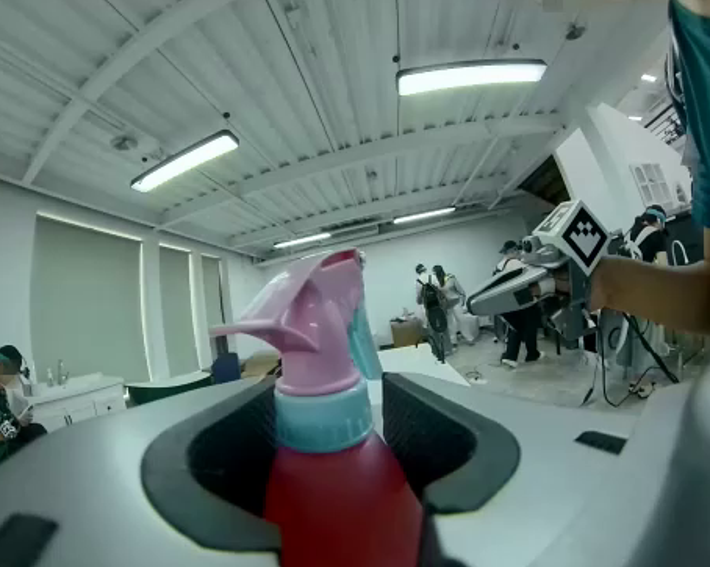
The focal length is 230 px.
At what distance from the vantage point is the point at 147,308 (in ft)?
8.889

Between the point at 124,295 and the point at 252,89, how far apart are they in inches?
123.10

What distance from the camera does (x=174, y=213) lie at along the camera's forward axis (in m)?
2.752

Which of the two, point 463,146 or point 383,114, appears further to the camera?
point 463,146

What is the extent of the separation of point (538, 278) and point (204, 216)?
163.58 inches

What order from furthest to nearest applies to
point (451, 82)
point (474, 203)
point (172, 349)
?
point (474, 203)
point (172, 349)
point (451, 82)

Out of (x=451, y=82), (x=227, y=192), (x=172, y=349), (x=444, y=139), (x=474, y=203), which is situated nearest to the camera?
(x=451, y=82)

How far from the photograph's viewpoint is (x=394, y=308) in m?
5.274

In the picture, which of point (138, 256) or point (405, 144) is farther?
point (138, 256)

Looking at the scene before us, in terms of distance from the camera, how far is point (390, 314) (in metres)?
5.301

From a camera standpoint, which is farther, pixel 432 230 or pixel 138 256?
pixel 432 230

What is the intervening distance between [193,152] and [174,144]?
545mm

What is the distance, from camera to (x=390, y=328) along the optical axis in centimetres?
537.5

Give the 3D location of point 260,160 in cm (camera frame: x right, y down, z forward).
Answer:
(-105.0, -137.0, 228.1)

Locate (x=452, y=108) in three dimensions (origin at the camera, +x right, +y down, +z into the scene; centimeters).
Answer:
(105.2, -179.5, 198.2)

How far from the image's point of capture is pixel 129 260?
252.9 cm

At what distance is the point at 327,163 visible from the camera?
243.4cm

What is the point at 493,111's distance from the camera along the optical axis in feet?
6.759

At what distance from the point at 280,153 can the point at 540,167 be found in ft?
14.572

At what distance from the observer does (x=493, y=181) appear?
3.908m

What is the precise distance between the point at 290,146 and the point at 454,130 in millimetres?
1864

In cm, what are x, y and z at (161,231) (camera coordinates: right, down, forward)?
(-313.0, -78.2, 306.7)

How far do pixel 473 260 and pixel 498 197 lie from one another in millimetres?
1453
